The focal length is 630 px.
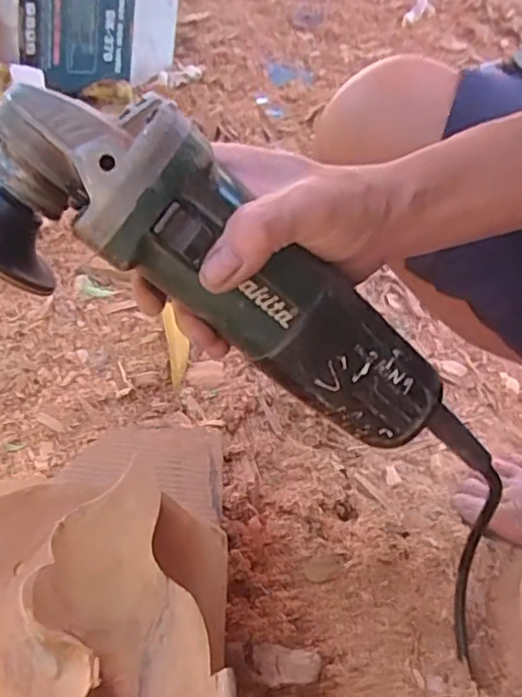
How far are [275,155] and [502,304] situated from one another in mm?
201

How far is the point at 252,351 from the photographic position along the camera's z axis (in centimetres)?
33.2

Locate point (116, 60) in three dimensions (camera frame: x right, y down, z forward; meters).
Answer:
(-0.212, -0.410, 0.950)

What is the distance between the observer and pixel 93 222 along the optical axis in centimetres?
28.1

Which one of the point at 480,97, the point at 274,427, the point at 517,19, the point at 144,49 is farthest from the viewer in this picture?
the point at 517,19

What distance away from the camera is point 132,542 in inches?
13.73

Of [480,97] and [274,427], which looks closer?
[480,97]

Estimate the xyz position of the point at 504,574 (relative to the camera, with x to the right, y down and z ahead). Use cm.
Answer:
(22.3, 21.1, 59.4)

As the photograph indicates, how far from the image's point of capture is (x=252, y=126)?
934 mm

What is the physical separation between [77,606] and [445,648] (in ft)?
1.11

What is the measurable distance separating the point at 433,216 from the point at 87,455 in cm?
28.6

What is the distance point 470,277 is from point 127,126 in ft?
0.85

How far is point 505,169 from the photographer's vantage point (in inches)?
13.73

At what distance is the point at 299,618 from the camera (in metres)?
0.50

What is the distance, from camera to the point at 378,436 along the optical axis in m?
0.36

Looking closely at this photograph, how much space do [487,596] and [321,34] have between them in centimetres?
94.6

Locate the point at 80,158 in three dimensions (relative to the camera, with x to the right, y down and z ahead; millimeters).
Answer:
(-77, -79, 271)

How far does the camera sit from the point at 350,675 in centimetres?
49.0

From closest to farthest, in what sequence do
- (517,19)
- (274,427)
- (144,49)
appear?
1. (274,427)
2. (144,49)
3. (517,19)

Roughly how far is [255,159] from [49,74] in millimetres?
681

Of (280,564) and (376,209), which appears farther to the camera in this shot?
(280,564)

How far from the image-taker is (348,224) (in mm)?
317

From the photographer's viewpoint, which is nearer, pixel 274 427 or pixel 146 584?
pixel 146 584
